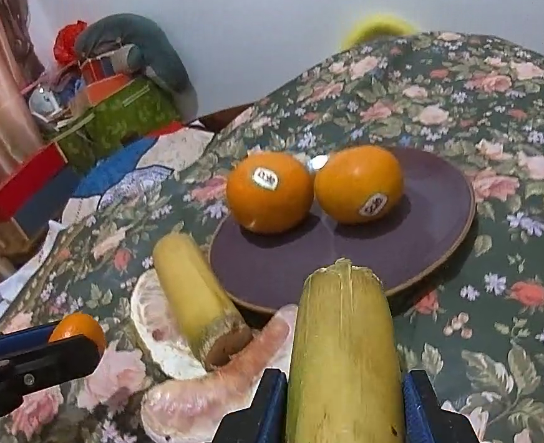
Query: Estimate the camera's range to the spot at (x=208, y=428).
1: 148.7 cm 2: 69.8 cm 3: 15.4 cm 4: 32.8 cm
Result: 3
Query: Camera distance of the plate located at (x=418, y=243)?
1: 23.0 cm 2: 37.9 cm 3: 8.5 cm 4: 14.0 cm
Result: 1
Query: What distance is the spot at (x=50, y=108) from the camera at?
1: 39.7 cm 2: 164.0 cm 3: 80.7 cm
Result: 2
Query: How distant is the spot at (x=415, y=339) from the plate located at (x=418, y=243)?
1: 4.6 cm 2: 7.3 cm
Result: 2
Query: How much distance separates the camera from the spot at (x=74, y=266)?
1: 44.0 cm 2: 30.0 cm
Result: 1
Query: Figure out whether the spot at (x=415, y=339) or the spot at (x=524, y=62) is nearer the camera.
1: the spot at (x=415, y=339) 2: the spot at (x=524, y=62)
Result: 1
